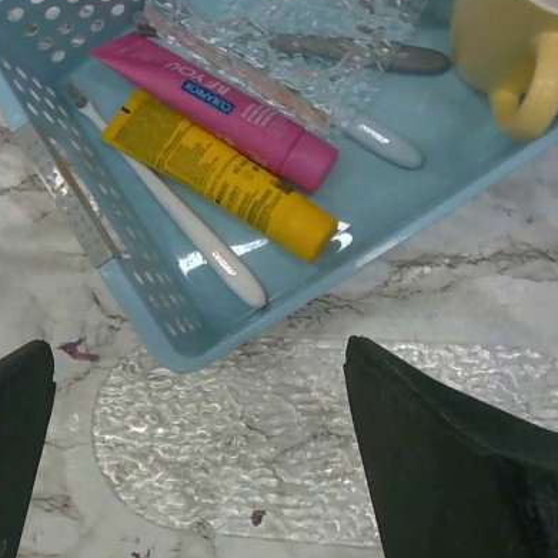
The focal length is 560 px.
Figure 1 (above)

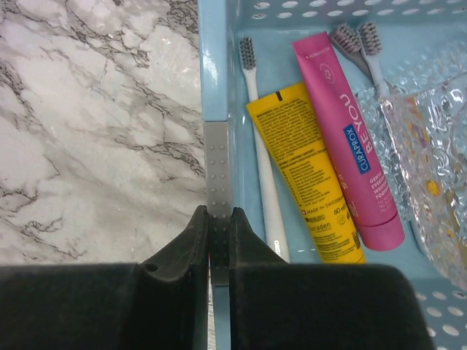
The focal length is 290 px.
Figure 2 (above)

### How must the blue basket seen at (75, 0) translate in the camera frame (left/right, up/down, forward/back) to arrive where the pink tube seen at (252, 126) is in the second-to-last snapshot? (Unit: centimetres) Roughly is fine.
right 10 / down 7 / forward 0

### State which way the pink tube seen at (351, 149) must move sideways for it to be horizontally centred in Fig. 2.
left

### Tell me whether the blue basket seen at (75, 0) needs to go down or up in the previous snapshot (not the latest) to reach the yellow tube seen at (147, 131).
down

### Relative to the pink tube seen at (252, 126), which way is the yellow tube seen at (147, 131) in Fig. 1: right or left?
left

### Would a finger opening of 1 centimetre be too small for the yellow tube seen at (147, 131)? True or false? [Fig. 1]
true

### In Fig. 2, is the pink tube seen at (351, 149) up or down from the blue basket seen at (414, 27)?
down

